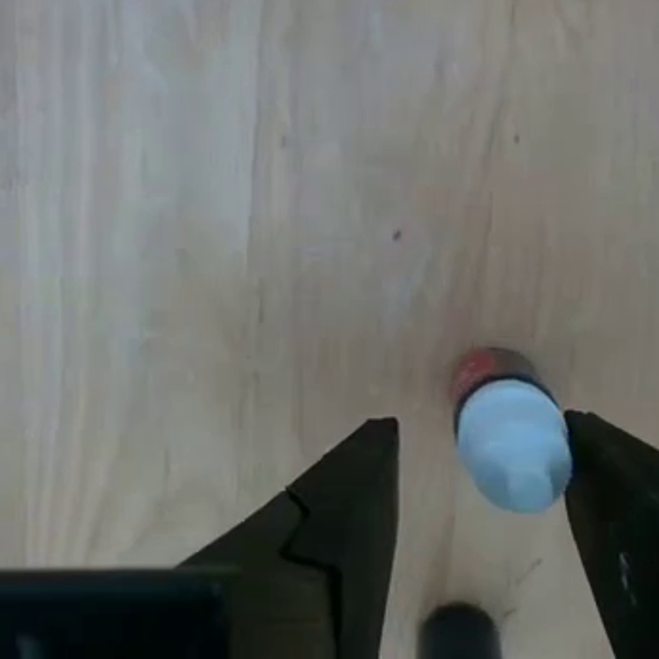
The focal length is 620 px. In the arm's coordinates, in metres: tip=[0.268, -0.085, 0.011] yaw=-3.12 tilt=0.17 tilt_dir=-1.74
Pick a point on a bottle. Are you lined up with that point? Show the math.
Bottle: pixel (512, 436)
Where the gripper would land: (475, 429)
Offset right in the image ≈ 0.003 m
Offset up in the image ≈ 0.007 m
Image right, in the arm's axes = (cos(yaw), sin(yaw)) = (cos(-3.12), sin(-3.12)) = (-1.000, -0.022)
Image up, in the arm's axes = (-sin(yaw), cos(yaw)) = (0.022, -1.000)
Move = offset right × image right + offset up × image up = 0.003 × (-1.000, -0.022) + 0.007 × (0.022, -1.000) = (-0.003, -0.007) m
New position = tip + move = (0.268, -0.085) + (-0.003, -0.007) = (0.265, -0.092) m
Distance to move = √((-0.003)² + (-0.007)²) = 0.008 m
Lined up (within 0.02 m)? 0.008 < 0.02, so yes
